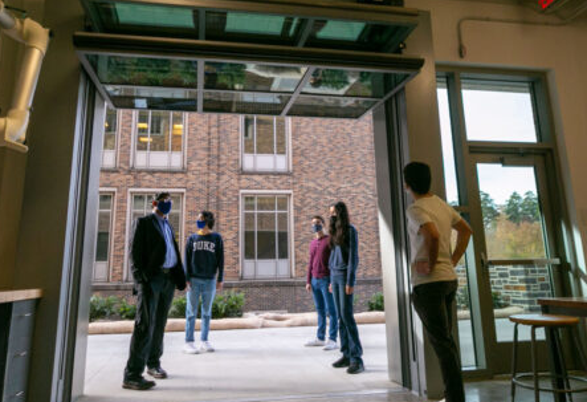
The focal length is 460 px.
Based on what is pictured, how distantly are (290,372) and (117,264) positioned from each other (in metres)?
8.40

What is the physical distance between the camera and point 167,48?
302 centimetres

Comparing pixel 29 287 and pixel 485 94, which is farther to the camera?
pixel 485 94

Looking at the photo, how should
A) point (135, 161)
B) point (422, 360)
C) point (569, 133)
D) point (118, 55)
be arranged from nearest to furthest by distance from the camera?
point (118, 55) → point (422, 360) → point (569, 133) → point (135, 161)

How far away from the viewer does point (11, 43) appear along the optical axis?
3297mm

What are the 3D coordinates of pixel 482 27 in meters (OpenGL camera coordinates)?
(1.91, 1.76, -4.55)

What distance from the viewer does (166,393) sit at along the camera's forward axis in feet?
12.2

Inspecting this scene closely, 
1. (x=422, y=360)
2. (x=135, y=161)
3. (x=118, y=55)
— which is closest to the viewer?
(x=118, y=55)

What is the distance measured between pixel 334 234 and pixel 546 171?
2251mm

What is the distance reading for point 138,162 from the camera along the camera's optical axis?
12.2 m

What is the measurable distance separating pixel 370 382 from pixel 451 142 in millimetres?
2330

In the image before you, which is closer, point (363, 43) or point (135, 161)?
point (363, 43)

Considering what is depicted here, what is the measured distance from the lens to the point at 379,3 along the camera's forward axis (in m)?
3.91

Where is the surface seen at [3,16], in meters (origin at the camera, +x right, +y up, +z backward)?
(-1.47, 0.93, -2.23)

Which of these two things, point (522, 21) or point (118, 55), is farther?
point (522, 21)

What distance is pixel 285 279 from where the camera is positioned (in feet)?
40.4

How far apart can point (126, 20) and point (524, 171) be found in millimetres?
3951

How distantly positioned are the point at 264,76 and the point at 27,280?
2196 mm

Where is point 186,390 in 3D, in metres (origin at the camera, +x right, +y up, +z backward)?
(-0.86, -1.50, -3.82)

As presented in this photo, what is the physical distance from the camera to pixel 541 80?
478 cm

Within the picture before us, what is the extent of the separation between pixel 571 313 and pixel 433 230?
2.92 feet

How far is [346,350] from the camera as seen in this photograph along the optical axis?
459cm

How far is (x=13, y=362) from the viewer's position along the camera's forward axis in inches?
107
